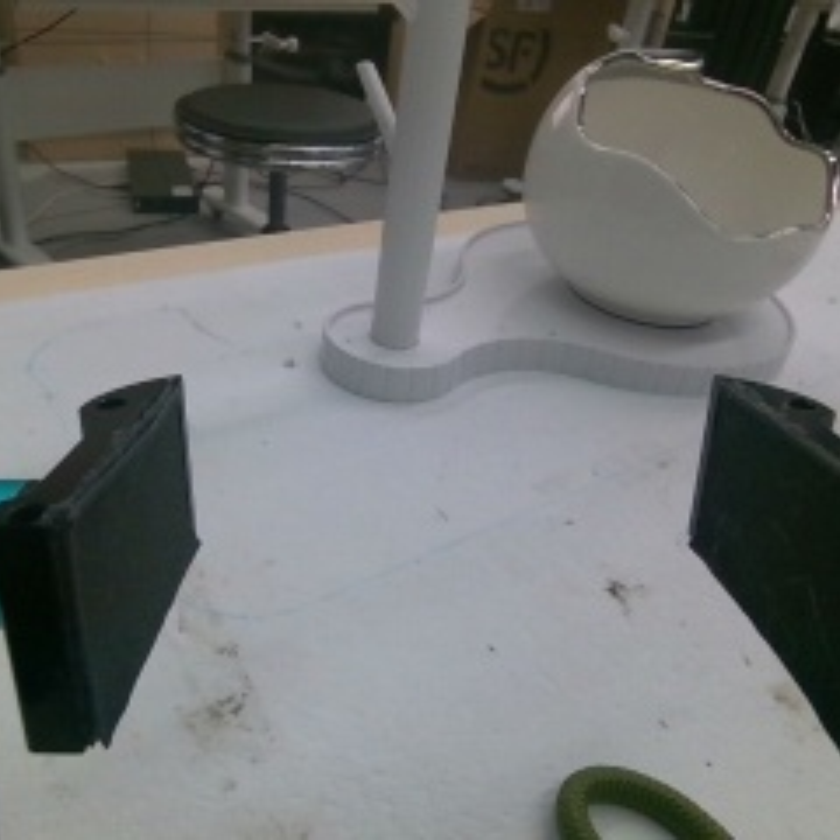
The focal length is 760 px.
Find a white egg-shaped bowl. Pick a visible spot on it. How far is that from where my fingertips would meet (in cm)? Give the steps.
Where the fingertips would meet: pixel (443, 470), depth ≈ 11.4 cm
White egg-shaped bowl: pixel (680, 197), depth ≈ 29.5 cm
Ahead = object depth - fingertip depth = 29.5 - 11.4 = 18.1 cm
Right of the fingertips ≈ 10.8 cm
Down from the fingertips ≈ -9.4 cm
Distance = √(ahead² + right² + down²) = √(18.1² + 10.8² + (-9.4)²) = 23.1 cm
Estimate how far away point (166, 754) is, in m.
0.170
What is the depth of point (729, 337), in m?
0.356
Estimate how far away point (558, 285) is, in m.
0.381
